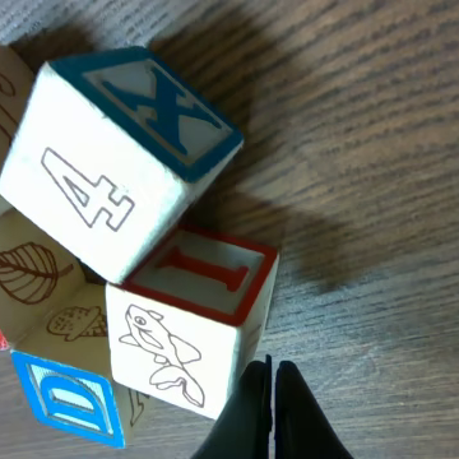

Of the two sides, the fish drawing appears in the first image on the left.
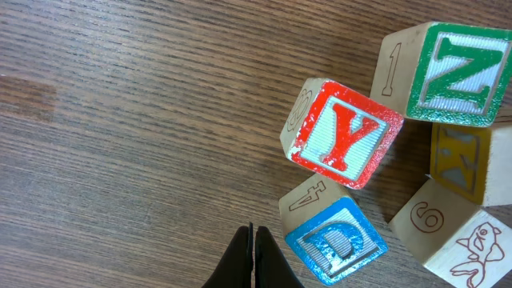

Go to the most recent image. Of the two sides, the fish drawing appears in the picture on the right.
